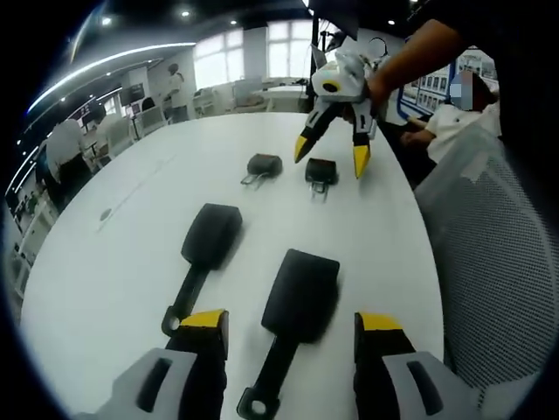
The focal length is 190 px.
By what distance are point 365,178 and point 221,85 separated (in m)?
4.640

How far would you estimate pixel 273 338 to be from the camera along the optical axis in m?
0.136

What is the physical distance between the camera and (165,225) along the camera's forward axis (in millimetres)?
230

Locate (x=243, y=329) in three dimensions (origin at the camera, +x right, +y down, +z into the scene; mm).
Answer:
(-39, 92, 141)

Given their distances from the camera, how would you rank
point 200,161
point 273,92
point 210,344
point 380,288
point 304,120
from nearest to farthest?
point 210,344, point 380,288, point 200,161, point 304,120, point 273,92

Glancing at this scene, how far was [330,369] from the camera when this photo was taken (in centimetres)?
11.4

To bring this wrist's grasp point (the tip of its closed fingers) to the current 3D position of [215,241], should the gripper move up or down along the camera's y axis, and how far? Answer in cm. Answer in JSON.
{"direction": "up", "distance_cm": 4.2}

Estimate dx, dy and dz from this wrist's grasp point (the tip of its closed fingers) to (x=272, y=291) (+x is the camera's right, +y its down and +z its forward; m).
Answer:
(-0.015, -0.006, 0.024)

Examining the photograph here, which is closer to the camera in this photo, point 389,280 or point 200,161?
point 389,280

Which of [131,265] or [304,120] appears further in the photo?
[304,120]

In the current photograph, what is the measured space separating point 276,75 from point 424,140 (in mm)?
4179

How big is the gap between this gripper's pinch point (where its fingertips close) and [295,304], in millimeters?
14

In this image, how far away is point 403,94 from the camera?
2.704 m

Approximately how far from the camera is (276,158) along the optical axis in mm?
302

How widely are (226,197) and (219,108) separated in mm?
4589

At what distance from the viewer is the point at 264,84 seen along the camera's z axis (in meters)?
3.174

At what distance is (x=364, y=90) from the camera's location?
8.22 inches

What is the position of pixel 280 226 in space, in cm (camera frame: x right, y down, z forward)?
(-0.8, 0.1, 22.6)

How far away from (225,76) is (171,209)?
199.15 inches

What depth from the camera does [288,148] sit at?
0.391 metres

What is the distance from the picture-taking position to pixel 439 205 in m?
0.211

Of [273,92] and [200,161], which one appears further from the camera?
[273,92]

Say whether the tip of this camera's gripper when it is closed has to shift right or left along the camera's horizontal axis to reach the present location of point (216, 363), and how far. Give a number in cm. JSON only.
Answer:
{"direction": "left", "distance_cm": 3.8}

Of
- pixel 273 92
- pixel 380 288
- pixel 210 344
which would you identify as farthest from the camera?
pixel 273 92

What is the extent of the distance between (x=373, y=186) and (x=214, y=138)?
45.3cm

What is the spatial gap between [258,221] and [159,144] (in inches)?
24.33

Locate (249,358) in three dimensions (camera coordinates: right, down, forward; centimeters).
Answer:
(-3.2, 11.0, 12.2)
